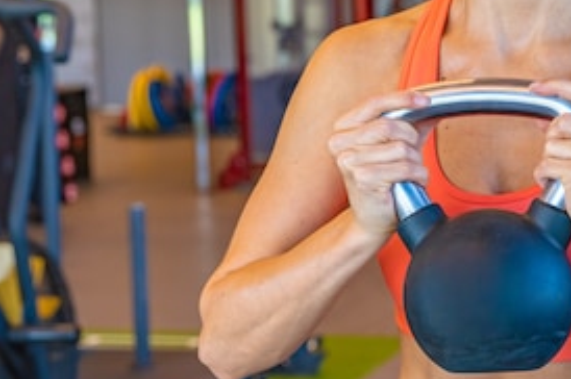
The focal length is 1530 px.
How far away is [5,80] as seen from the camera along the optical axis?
778 cm

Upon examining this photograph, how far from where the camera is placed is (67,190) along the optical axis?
28.7 feet

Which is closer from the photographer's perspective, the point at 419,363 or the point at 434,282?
the point at 434,282

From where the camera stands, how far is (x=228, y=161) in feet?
33.7

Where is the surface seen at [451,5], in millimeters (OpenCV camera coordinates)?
(165, -183, 1514)

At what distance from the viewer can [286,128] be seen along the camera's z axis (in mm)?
1516

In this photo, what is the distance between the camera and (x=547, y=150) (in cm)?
113

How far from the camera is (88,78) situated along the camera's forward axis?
16.7 metres

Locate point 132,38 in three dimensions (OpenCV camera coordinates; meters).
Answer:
(-1.66, -1.63, 16.51)

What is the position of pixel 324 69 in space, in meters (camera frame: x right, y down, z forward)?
(0.04, -0.12, 1.51)

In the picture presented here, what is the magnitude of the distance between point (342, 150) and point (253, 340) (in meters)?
0.29

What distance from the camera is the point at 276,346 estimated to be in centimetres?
142

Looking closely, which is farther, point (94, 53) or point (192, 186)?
point (94, 53)

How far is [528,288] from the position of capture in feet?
3.40

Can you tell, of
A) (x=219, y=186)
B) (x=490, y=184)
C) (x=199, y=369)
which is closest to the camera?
(x=490, y=184)

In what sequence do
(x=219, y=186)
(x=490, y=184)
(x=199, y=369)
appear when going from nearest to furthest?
(x=490, y=184), (x=199, y=369), (x=219, y=186)

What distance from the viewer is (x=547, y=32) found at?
1469 mm

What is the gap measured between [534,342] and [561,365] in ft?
1.24

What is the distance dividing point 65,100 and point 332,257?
27.1 feet

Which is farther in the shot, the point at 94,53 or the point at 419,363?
the point at 94,53

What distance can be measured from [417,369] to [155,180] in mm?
8544

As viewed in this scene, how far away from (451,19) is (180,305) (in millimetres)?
4699

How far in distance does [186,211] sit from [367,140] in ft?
24.1
